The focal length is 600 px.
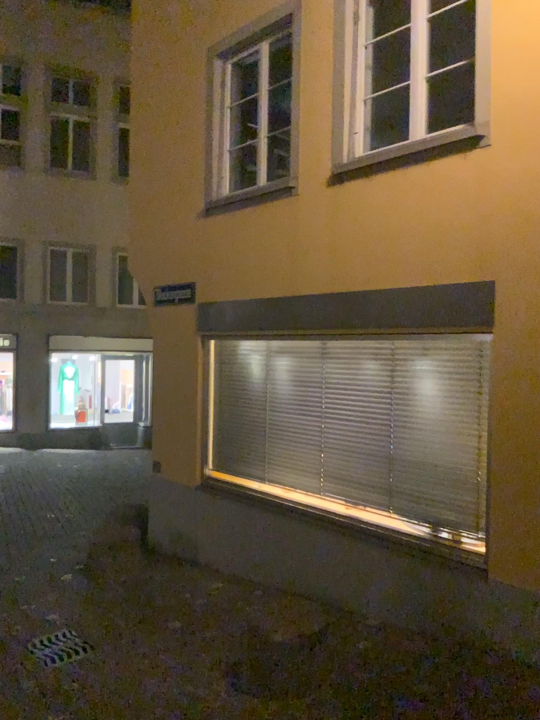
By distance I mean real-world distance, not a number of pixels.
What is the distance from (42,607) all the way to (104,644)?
0.91 metres

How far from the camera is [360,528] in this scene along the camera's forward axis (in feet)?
14.9

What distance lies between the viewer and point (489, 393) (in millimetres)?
3789

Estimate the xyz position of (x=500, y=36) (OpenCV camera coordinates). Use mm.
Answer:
(1410, -1920, 3664)

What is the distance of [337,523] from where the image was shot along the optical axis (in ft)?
15.5

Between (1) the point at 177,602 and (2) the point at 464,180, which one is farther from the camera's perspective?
(1) the point at 177,602

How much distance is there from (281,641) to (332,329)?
2.32 meters

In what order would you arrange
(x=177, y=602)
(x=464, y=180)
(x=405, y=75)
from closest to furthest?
(x=464, y=180)
(x=405, y=75)
(x=177, y=602)

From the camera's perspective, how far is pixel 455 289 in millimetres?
3916

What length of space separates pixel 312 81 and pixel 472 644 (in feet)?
14.1

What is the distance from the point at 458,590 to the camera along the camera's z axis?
3.91 metres

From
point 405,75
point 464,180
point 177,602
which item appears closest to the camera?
point 464,180

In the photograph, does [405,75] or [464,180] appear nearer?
[464,180]

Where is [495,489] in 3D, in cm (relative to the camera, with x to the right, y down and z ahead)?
(139, 85, 371)

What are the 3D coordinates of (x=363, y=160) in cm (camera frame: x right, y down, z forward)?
(70, -142, 447)

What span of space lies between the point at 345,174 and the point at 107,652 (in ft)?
12.4

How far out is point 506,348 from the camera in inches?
144

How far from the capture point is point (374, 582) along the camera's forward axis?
14.4ft

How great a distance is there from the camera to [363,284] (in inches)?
177

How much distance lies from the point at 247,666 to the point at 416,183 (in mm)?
3331

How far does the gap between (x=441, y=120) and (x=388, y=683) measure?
357cm

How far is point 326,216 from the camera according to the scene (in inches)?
187

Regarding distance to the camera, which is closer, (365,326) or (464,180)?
(464,180)
